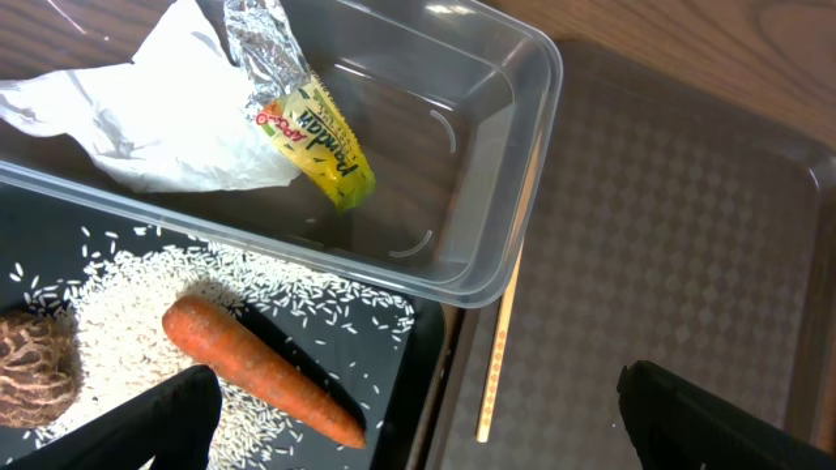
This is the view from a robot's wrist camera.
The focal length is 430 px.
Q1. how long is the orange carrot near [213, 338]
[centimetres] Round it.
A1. 13 cm

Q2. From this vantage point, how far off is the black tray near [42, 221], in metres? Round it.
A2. 0.23 m

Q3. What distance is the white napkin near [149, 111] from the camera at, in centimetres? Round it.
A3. 23 cm

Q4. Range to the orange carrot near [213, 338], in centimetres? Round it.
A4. 22 cm

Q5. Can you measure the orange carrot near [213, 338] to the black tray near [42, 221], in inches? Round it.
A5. 5 in

